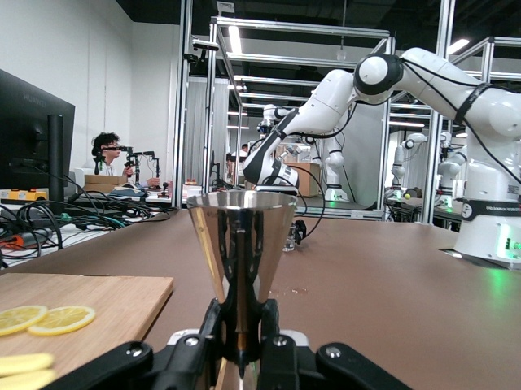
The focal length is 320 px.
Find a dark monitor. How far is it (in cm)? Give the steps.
Position in the image: (31, 111)
Endpoints: (37, 88), (37, 187)
Size in pixels = 187 − 88 = 99 px
True size ≈ 30.7 cm
Depth = focal length × true size / size in pixels = 320 × 30.7 / 99 = 99.2 cm
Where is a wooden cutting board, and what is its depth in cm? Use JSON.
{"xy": [127, 302], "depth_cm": 37.8}
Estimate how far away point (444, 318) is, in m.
0.43
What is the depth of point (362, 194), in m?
2.52
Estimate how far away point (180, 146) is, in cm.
145.7
